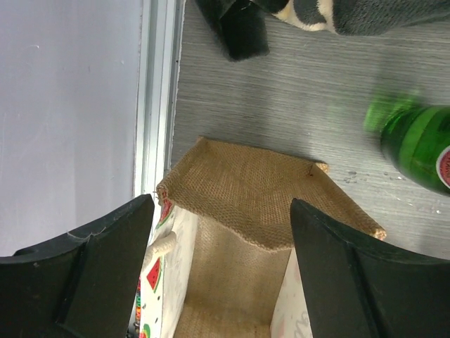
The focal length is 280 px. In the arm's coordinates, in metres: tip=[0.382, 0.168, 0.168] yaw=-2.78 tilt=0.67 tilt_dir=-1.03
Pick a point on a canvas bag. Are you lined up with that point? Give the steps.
Canvas bag: pixel (227, 195)
Spot straight below the gripper: (240, 159)
Offset right in the image ≈ -0.002 m
Offset up in the image ≈ -0.010 m
Image right, in the arm's axes = (cos(yaw), sin(yaw)) = (cos(-2.78), sin(-2.78)) = (-0.935, -0.354)
Image up, in the arm's axes = (-sin(yaw), cos(yaw)) = (0.354, -0.935)
Move = offset right × image right + offset up × image up = -0.002 × (-0.935, -0.354) + (-0.010) × (0.354, -0.935) = (-0.002, 0.010) m
Goal = tip + move = (0.382, 0.168) + (-0.002, 0.010) = (0.380, 0.178) m
Distance to move = √((-0.002)² + 0.010²) = 0.010 m
Lined up (within 0.02 m)? 0.010 < 0.02, so yes
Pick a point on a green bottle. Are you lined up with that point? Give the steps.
Green bottle: pixel (415, 129)
Spot straight below the gripper: (240, 159)
Offset right in the image ≈ 0.144 m
Offset up in the image ≈ 0.034 m
Image right, in the arm's axes = (cos(yaw), sin(yaw)) = (cos(-2.78), sin(-2.78)) = (-0.935, -0.354)
Image up, in the arm's axes = (-sin(yaw), cos(yaw)) = (0.354, -0.935)
Move = offset right × image right + offset up × image up = 0.144 × (-0.935, -0.354) + 0.034 × (0.354, -0.935) = (-0.123, -0.083) m
Goal = tip + move = (0.382, 0.168) + (-0.123, -0.083) = (0.259, 0.085) m
Distance to move = √((-0.123)² + (-0.083)²) = 0.148 m
Lined up (within 0.02 m)? 0.148 ≥ 0.02, so no
